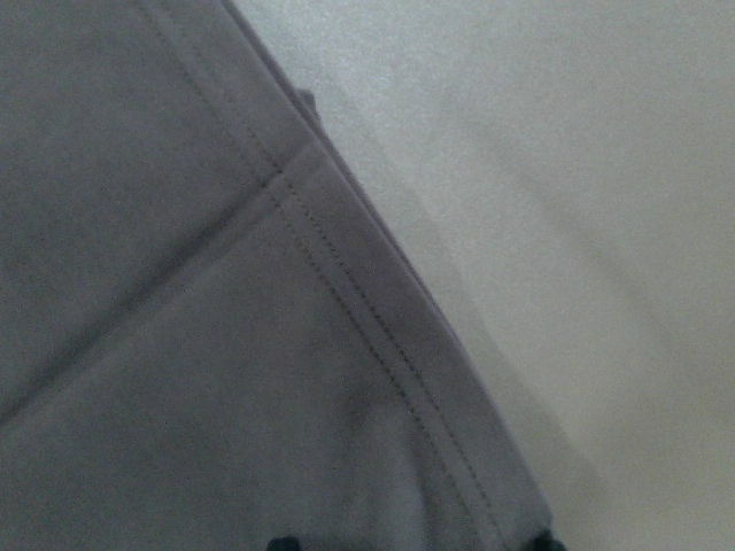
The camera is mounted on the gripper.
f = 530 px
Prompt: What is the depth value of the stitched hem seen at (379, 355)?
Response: Roughly 14.5 centimetres from the viewpoint.

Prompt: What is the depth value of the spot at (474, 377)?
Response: Roughly 14.3 centimetres from the viewpoint.

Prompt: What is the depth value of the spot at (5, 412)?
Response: Roughly 15.1 centimetres from the viewpoint.

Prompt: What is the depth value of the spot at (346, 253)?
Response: Roughly 15.0 centimetres from the viewpoint.

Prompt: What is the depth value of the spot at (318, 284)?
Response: Roughly 14.9 centimetres from the viewpoint.

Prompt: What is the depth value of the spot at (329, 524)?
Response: Roughly 14.1 centimetres from the viewpoint.

